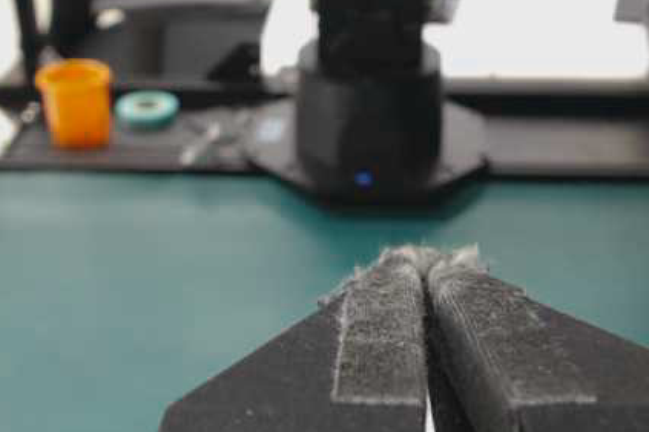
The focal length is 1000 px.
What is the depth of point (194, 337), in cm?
63.8
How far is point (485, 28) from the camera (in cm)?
118.9
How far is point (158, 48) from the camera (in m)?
1.491
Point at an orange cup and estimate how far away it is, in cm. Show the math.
Pixel: (75, 101)
Edges: (74, 58), (74, 149)
Apparent size = 149 − 58 = 91 px
Actual size ≈ 8.2 cm
Distance = focal length × actual size / apparent size = 1000 × 8.2 / 91 = 90.1 cm
